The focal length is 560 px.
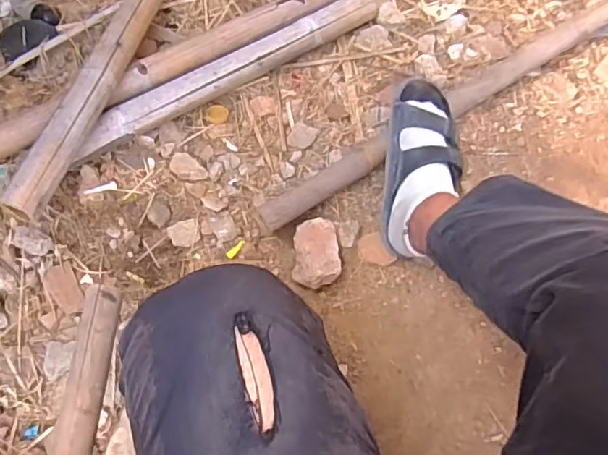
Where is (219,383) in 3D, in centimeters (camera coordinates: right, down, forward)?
(-6.2, 11.1, 39.9)

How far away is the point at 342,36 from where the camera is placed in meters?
1.09

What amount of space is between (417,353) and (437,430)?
10.8cm

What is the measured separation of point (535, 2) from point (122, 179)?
2.917ft

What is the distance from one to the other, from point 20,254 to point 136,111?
0.999ft

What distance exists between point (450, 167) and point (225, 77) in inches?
15.89

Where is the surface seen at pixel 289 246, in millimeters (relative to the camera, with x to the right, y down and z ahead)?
(-29, 30, 924)

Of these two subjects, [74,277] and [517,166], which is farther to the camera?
[517,166]

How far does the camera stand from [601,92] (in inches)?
42.84

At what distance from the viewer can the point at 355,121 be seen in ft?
3.27

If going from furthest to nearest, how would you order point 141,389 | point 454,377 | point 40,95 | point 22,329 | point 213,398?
1. point 40,95
2. point 454,377
3. point 22,329
4. point 141,389
5. point 213,398

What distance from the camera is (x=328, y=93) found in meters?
1.02

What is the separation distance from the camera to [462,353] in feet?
2.91

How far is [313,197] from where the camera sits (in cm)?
89.5

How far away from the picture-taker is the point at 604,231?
53.0 cm

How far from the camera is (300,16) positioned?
103.7cm

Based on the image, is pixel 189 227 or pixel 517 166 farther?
pixel 517 166

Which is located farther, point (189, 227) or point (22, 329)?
point (189, 227)

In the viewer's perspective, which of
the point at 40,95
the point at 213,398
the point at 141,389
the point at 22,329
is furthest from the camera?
the point at 40,95

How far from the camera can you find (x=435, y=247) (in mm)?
746

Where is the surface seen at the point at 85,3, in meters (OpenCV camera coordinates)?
(-0.461, -0.473, 1.088)

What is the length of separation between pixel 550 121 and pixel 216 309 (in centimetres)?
84.0

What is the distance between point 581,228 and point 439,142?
0.34 meters
